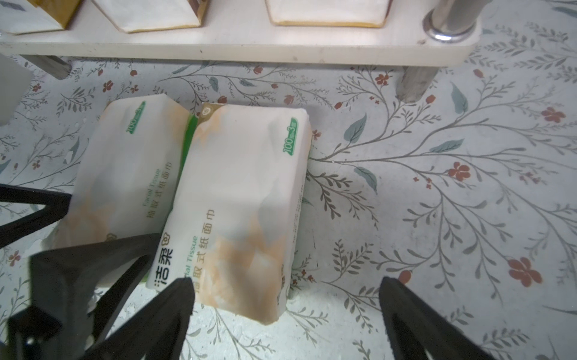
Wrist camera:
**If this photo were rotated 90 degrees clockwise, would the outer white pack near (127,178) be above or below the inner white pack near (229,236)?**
Above

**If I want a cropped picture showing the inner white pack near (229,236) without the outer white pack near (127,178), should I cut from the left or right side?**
Left

